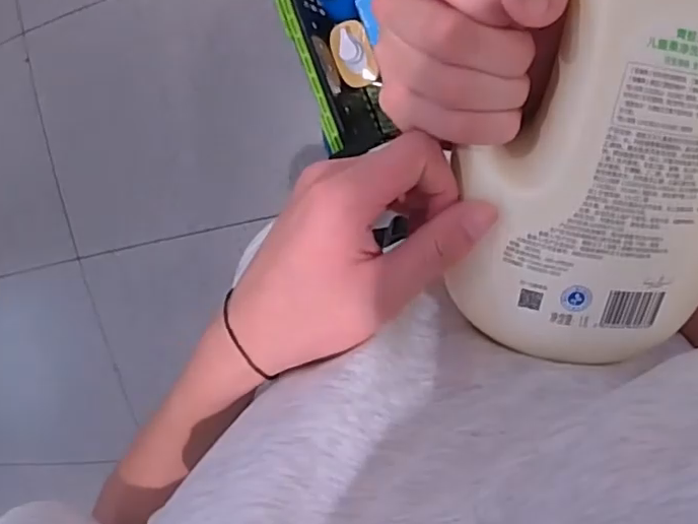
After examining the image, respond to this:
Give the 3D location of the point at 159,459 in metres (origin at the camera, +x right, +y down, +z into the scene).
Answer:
(-0.103, 0.107, 0.315)

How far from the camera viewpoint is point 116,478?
34.1 centimetres

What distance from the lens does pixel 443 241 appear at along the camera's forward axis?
0.24 meters

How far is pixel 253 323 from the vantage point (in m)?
0.27

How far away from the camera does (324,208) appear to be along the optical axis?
23.7 centimetres

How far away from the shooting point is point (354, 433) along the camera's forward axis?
0.801ft

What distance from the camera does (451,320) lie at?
0.989 ft

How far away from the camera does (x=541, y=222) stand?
23.4cm

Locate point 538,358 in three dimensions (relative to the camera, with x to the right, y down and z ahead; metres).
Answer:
(0.086, 0.043, 0.273)

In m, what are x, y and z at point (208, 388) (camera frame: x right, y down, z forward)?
(-0.066, 0.060, 0.286)

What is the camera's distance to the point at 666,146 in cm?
20.2

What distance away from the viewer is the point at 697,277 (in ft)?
0.80
